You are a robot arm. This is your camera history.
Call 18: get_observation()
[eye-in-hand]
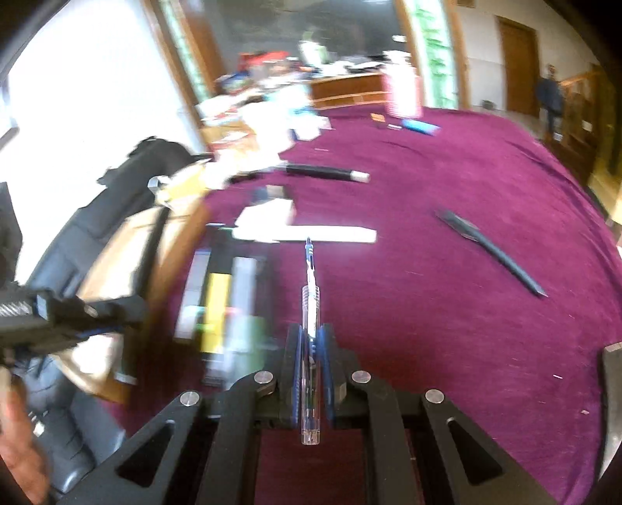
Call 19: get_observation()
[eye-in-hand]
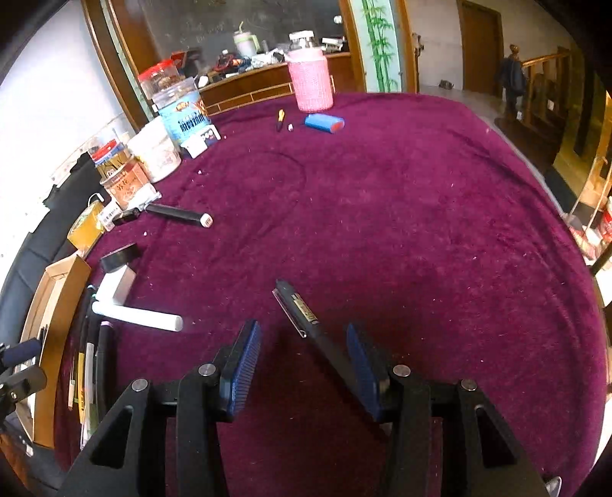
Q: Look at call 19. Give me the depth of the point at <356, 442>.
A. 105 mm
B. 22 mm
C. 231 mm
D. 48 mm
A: A.
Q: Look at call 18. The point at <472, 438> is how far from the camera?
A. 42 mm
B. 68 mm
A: A.
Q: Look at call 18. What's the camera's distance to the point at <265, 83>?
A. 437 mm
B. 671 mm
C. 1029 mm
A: A.
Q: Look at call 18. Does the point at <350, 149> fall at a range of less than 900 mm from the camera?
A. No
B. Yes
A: B.
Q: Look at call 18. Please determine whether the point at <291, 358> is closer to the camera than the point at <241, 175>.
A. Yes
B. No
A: A.
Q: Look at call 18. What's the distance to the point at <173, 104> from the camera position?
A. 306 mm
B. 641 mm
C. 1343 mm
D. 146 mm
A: C.
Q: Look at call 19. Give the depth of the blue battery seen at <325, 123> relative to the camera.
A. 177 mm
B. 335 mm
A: B.
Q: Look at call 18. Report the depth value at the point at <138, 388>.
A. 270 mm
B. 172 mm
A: B.
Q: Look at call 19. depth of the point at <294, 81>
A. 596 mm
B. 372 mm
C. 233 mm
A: B.
